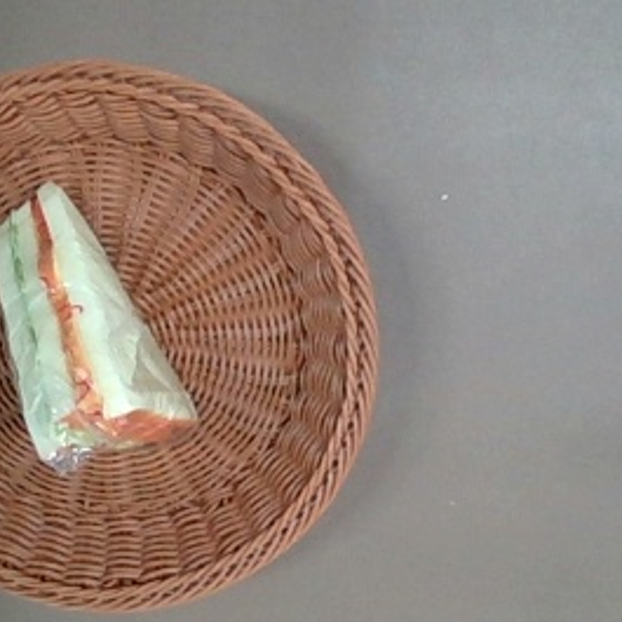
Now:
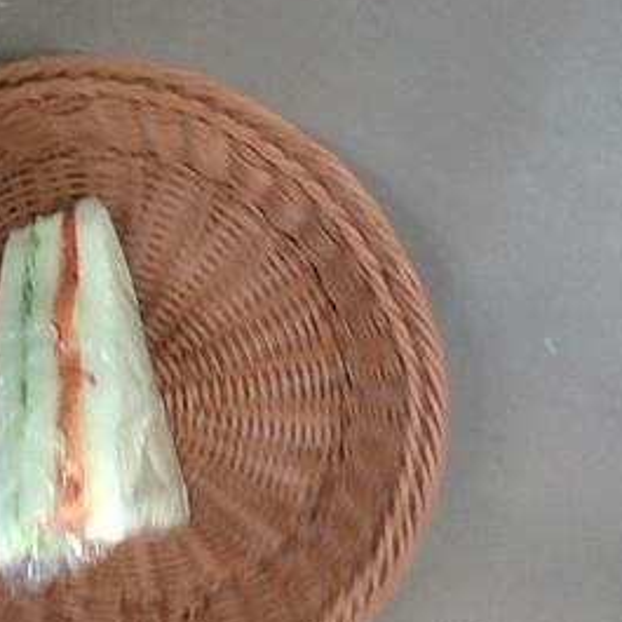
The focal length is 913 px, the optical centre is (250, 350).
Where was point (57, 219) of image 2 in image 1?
[26, 207]
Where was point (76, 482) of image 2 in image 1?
[86, 382]
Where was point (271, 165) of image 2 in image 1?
[172, 112]
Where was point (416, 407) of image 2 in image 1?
[340, 267]
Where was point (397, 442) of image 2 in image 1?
[337, 303]
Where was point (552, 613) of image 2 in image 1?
[520, 418]
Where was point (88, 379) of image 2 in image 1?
[76, 308]
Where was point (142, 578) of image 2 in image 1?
[177, 482]
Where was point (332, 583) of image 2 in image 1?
[322, 434]
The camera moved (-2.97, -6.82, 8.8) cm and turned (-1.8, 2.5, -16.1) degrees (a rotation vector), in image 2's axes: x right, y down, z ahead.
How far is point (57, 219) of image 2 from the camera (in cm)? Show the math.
In image 1: (26, 207)
Lens distortion: small
Corrected for the turn = (26, 207) rotated by (1.8, -2.5, 16.1) degrees = (36, 113)
Shift in y = 113 - 219 = -106 px
Pixels from centre = 113 - 350 = -237 px
Depth = (focal length * move down - pixels from centre * move ahead) / shift = (913 * (-6.82) - (-237) * 8.8) / (-106) = (-6226.66 - (-2085.6)) / (-106) = -4141.06 / (-106) = 39.1 cm
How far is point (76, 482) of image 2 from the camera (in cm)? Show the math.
In image 1: (86, 382)
Lens distortion: small
Corrected for the turn = (86, 382) rotated by (1.8, -2.5, 16.1) degrees = (47, 301)
Shift in y = 301 - 482 = -181 px
Pixels from centre = 301 - 350 = -49 px
Depth = (focal length * move down - pixels from centre * move ahead) / shift = (913 * (-6.82) - (-49) * 8.8) / (-181) = (-6226.66 - (-431.2)) / (-181) = -5795.46 / (-181) = 32.0 cm
